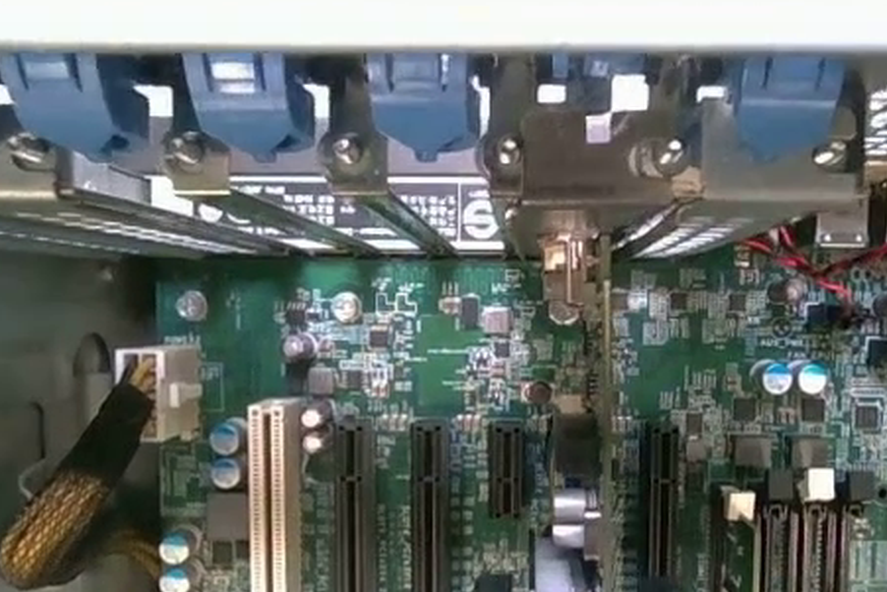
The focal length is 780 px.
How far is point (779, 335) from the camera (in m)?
0.21
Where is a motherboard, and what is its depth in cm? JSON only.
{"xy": [406, 374], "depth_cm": 21.0}
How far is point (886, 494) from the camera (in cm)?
21.1
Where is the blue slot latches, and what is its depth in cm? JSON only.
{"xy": [413, 87], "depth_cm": 8.4}
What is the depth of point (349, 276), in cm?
20.8
